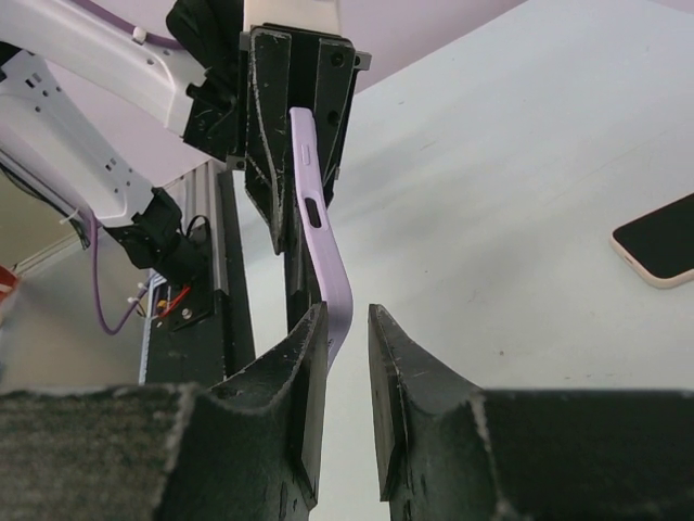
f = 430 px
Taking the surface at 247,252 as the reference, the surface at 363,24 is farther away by 11.9 cm.
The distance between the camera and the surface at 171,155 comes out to 82.4 cm.
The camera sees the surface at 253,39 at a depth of 22.7 cm.
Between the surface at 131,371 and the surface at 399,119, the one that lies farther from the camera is the surface at 399,119.
